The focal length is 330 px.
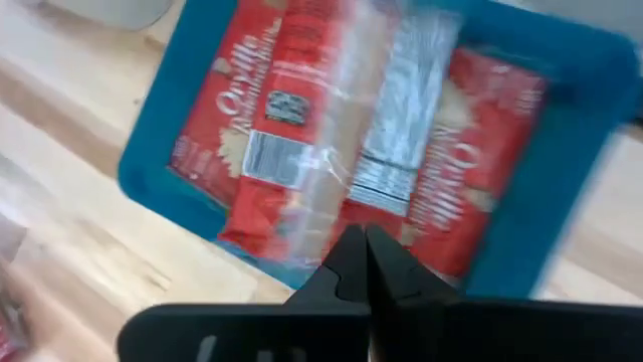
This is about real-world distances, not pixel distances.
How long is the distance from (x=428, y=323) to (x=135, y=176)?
0.758ft

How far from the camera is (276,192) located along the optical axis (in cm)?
19.9

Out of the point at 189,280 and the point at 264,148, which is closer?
the point at 264,148

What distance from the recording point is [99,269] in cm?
30.6

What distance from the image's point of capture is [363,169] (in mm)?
203

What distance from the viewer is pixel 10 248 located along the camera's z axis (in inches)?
13.51

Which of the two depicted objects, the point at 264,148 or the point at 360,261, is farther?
the point at 264,148

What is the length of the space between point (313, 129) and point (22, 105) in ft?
1.204

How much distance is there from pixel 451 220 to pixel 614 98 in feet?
0.328

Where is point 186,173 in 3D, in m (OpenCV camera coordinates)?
(-0.100, -0.006, 0.239)

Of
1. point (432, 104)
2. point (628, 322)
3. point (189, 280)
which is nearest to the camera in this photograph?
point (628, 322)

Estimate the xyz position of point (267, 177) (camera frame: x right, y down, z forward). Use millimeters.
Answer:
(-33, -3, 200)

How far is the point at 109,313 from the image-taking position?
0.977 feet

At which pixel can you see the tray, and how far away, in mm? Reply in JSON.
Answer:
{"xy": [573, 181], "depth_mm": 161}

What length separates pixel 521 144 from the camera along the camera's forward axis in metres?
0.194

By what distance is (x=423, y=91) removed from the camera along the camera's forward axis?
0.199 meters

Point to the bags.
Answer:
(342, 151)

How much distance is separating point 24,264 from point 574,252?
49.2 cm

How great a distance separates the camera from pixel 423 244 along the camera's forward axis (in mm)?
202
